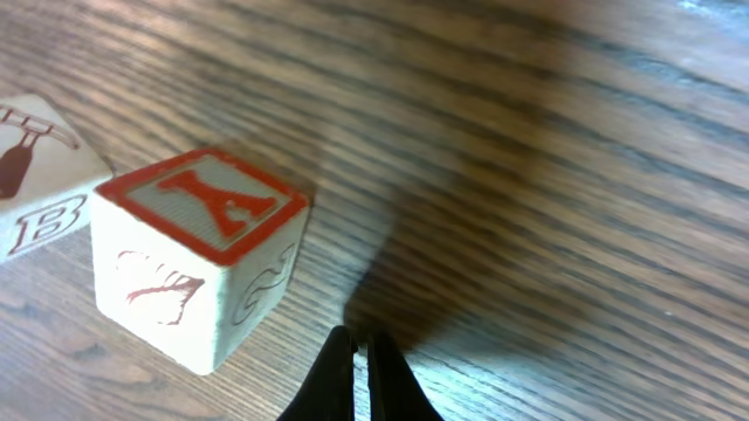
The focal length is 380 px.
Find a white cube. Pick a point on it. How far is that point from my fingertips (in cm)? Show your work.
Where the fingertips would meet: pixel (370, 348), depth: about 9.5 cm
White cube: pixel (199, 223), depth: about 6.7 cm
Forward = object depth - fingertip depth = 6.7 - 9.5 = -2.8 cm
Right of the fingertips: about -3.0 cm
Down from the fingertips: about -3.2 cm
Total distance = sqrt(forward^2 + right^2 + down^2) = sqrt((-2.8)^2 + (-3.0)^2 + (-3.2)^2) = 5.2 cm
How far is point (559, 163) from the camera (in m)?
0.06
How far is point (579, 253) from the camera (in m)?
0.07
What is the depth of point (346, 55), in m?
0.07
